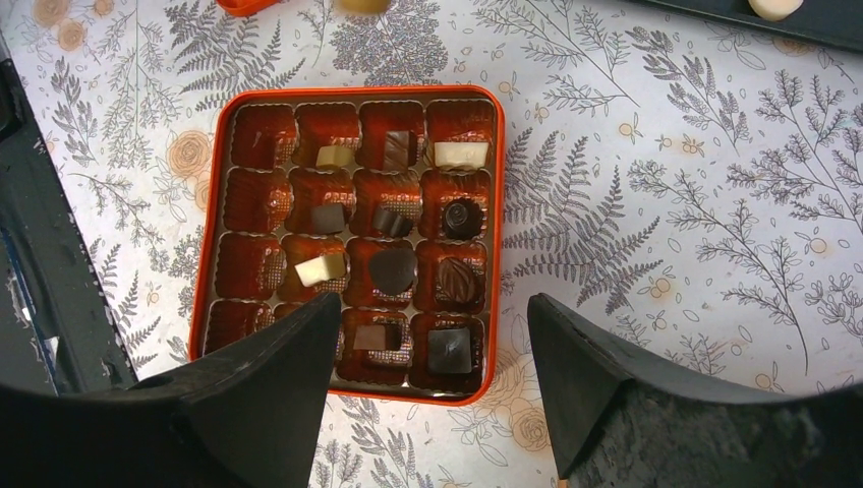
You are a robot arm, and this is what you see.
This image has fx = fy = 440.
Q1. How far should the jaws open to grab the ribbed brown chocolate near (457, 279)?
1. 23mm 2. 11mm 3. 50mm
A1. 1. 23mm

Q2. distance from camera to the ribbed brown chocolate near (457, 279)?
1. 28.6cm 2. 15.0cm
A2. 1. 28.6cm

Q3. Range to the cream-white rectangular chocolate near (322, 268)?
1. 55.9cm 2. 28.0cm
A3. 2. 28.0cm

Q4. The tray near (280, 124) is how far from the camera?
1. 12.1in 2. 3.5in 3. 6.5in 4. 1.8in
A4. 1. 12.1in

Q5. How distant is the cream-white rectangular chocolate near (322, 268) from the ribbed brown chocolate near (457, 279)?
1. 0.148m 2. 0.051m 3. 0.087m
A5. 3. 0.087m

